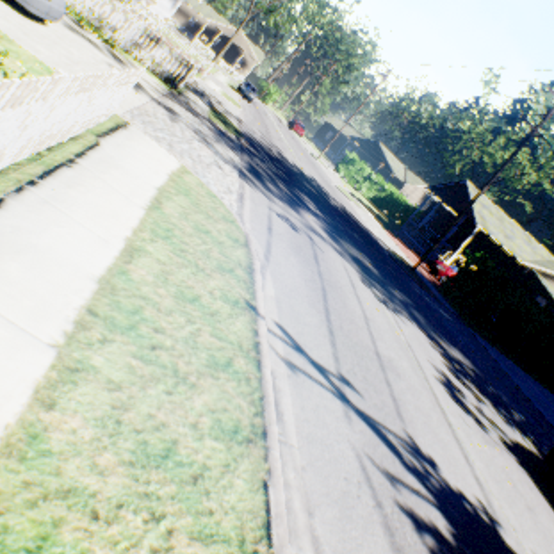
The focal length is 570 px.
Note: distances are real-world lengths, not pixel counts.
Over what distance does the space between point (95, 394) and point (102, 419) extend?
222 mm

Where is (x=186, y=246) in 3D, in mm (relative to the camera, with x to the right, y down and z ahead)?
(-1229, -460, 7954)

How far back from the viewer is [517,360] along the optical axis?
28.3m

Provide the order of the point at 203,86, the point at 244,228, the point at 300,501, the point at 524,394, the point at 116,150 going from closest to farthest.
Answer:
1. the point at 300,501
2. the point at 116,150
3. the point at 244,228
4. the point at 524,394
5. the point at 203,86

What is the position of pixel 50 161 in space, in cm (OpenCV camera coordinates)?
(-276, -146, 705)

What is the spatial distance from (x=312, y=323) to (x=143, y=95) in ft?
32.9

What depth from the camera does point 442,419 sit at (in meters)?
10.2

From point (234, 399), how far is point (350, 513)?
1.49 meters

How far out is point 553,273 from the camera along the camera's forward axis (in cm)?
3928

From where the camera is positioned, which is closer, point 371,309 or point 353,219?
point 371,309

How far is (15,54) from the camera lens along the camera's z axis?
10.3 meters

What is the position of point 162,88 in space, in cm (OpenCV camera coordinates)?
(-415, -698, 2042)

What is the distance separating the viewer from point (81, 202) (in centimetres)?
671

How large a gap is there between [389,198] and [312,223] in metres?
43.9

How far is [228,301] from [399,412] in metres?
3.40

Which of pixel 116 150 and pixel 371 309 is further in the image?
pixel 371 309

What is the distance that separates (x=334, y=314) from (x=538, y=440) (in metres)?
7.55

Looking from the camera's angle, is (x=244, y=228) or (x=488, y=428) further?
(x=488, y=428)

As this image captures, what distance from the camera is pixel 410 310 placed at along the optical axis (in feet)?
58.1

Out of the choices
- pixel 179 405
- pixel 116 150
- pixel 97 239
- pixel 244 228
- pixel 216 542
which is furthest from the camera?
pixel 244 228

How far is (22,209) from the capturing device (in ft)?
18.4

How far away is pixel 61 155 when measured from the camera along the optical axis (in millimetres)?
7444

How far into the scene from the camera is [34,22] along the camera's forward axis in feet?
45.8
